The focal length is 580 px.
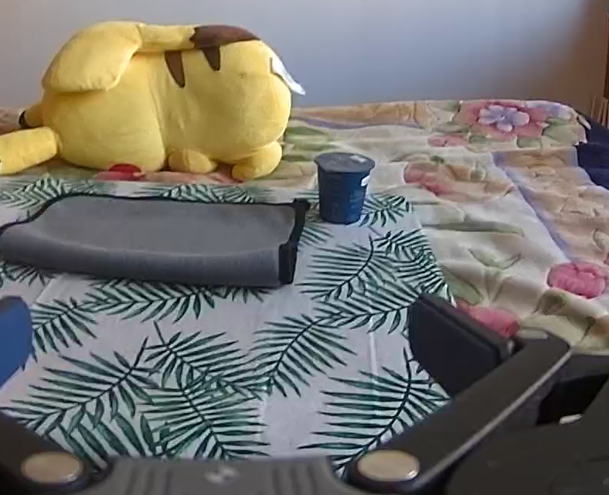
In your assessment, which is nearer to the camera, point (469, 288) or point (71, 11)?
point (469, 288)

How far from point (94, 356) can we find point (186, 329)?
0.251 feet

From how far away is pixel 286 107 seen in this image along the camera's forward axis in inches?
32.00

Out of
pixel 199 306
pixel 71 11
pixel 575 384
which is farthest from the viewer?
pixel 71 11

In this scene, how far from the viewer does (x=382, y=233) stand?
62.4 centimetres

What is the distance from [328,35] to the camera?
5.624ft

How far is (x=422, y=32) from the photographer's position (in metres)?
1.70

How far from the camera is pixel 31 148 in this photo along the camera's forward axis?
0.74 m

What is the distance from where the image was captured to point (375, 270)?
54.8cm

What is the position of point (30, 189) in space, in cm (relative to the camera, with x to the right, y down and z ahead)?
(-35.3, -6.8, 67.8)

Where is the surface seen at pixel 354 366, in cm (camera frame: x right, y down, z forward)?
(3.8, 8.8, 41.6)

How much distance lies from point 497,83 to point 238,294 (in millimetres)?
1556

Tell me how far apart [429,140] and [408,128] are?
0.07m

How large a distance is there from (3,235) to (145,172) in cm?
32.2

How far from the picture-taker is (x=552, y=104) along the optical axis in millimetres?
1063

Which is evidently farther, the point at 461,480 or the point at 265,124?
the point at 265,124

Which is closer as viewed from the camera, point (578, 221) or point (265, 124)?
point (578, 221)

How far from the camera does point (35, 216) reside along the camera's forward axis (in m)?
0.58

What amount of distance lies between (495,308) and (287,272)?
8.22 inches

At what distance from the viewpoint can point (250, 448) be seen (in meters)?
0.33

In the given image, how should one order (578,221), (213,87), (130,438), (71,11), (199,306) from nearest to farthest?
(130,438), (199,306), (578,221), (213,87), (71,11)

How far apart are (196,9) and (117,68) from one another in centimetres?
105.1

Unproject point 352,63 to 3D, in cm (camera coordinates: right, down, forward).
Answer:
(16.2, -57.6, 175.0)
